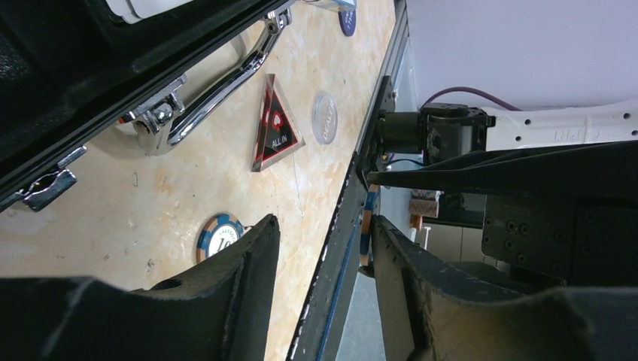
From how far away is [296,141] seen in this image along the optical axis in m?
0.274

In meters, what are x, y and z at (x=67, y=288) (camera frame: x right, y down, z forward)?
(-0.027, 0.011, 0.033)

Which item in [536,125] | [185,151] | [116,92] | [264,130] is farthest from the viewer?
[536,125]

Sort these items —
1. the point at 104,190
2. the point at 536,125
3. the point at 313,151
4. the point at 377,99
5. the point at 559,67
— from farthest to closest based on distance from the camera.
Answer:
1. the point at 559,67
2. the point at 377,99
3. the point at 536,125
4. the point at 313,151
5. the point at 104,190

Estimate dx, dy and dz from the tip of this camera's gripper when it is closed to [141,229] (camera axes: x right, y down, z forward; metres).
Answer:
(-0.085, 0.004, 0.002)

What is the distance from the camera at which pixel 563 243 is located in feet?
0.469

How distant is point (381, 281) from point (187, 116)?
0.397 feet

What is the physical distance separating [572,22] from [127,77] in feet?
2.399

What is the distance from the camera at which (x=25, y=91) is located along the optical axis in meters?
0.090

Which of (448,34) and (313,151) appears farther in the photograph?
(448,34)

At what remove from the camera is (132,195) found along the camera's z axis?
0.145 meters

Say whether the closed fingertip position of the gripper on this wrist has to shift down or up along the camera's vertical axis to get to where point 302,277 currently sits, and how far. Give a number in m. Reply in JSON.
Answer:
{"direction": "down", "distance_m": 0.073}

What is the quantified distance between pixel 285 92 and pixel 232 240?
4.85 inches

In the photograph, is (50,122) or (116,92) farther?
(116,92)

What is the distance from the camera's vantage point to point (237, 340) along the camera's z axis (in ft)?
0.256

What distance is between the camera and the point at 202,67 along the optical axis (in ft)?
0.580

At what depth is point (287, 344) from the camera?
290mm

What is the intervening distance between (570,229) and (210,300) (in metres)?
0.151

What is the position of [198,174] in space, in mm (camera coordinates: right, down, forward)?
(-70, -4, 180)

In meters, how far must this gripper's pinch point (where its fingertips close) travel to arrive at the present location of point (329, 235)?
0.215

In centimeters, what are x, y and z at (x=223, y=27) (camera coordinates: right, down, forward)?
(-4.3, -6.5, 13.7)

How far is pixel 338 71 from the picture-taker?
356 mm

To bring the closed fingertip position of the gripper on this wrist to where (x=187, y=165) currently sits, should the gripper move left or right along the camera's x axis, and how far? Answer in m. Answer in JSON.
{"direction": "left", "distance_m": 0.073}

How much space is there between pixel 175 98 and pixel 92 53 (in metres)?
0.029

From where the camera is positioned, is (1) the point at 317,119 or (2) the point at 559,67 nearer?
(1) the point at 317,119

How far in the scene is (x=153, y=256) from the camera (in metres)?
0.158

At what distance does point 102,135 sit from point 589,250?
207 millimetres
